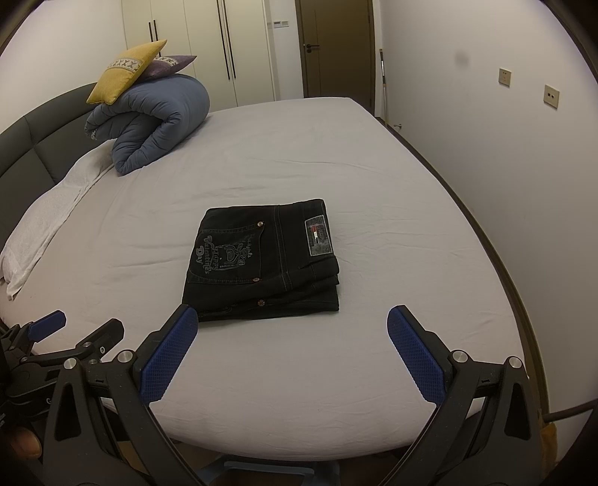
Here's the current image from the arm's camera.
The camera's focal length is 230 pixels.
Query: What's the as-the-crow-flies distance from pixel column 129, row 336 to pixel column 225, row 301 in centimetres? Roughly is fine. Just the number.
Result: 21
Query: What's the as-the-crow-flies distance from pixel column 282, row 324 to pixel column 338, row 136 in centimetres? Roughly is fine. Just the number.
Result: 71
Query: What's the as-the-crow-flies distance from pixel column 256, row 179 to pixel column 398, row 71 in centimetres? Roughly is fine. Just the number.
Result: 221
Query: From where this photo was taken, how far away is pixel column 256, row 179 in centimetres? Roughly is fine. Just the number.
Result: 59
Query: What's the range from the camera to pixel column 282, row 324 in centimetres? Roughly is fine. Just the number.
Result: 32
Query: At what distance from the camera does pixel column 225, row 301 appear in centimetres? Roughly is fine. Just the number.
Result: 31
